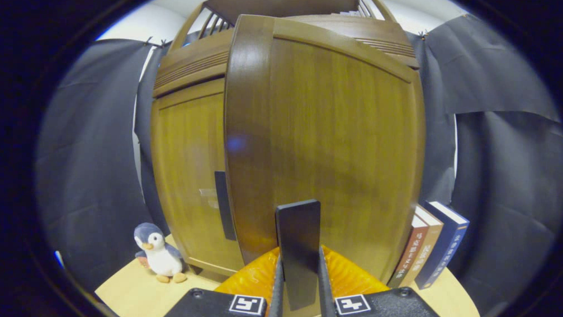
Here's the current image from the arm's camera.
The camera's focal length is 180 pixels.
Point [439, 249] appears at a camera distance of 9.9 in.
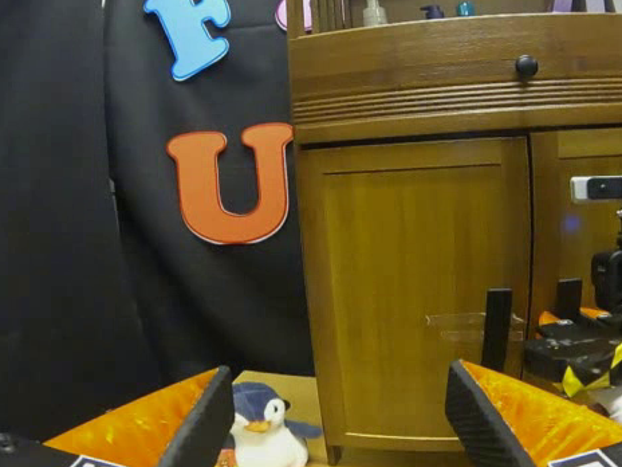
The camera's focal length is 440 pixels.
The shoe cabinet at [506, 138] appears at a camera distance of 16.2 in.
